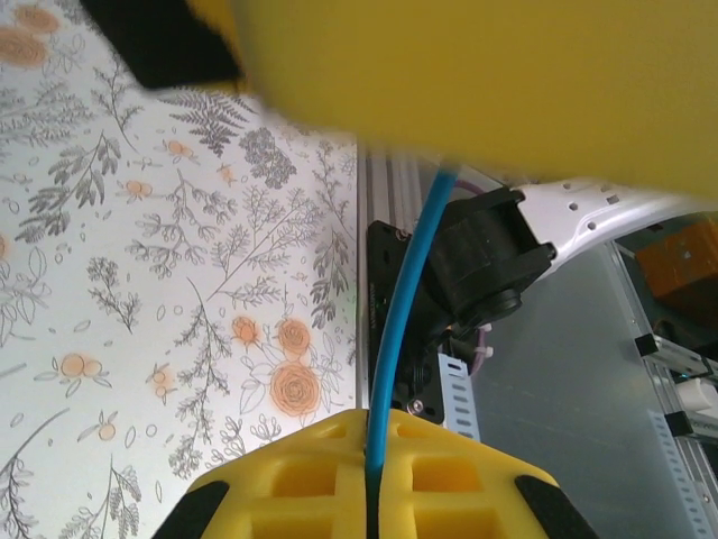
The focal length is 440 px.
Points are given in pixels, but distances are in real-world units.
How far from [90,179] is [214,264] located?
10.4 cm

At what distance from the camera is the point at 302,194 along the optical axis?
0.419m

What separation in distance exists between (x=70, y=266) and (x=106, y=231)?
0.114 feet

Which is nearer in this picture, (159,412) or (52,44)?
(159,412)

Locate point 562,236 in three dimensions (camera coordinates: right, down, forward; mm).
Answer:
(141, -24, 306)

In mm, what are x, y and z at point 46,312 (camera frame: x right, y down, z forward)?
(-184, 25, 251)

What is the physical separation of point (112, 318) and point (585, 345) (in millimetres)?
559

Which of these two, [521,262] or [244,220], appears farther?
[244,220]

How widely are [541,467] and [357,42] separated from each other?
1.569ft

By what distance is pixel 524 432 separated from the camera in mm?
433

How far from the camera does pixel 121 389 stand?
0.254m

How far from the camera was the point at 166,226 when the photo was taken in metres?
0.322

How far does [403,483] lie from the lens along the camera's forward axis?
6.4cm

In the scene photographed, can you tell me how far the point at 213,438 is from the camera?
0.268 m

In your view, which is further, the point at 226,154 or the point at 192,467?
the point at 226,154

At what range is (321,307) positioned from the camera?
1.200 ft

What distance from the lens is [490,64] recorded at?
2.7 cm

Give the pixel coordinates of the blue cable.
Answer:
(393,325)
